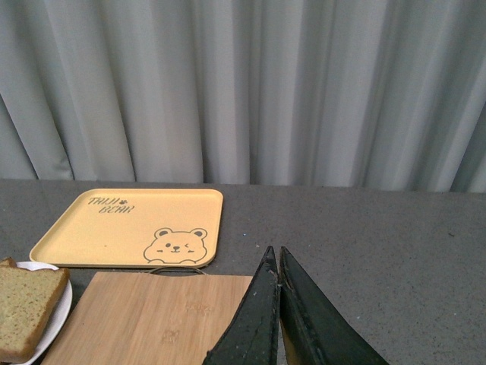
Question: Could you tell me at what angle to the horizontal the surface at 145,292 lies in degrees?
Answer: around 0°

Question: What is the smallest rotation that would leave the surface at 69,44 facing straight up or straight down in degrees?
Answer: around 86°

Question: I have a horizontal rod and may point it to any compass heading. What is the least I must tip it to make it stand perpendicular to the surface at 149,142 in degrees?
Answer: around 3°

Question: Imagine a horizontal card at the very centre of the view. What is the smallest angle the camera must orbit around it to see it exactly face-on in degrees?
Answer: around 61°

